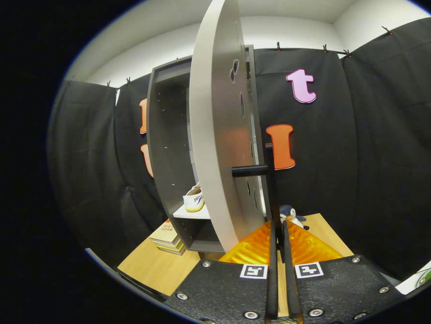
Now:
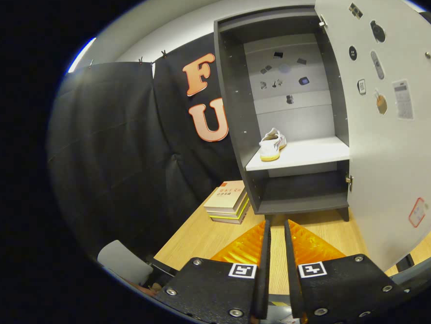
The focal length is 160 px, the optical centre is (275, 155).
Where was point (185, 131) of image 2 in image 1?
[137, 166]
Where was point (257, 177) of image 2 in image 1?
[187, 222]
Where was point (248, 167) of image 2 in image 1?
[175, 214]
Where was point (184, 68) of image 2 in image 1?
[140, 102]
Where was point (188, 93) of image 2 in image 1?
[140, 131]
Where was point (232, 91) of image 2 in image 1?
[159, 146]
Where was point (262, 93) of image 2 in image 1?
[196, 141]
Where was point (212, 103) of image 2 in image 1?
hidden
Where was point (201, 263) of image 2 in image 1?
on the gripper
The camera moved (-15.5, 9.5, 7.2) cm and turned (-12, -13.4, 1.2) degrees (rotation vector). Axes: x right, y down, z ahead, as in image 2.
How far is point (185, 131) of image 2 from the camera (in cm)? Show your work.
Match in image 1: (137, 166)
Lens distortion: too large to triangulate
Depth by eye ≈ 97.6 cm
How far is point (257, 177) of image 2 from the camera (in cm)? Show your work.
Match in image 1: (187, 222)
Lens distortion: too large to triangulate
Depth by eye ≈ 60.5 cm
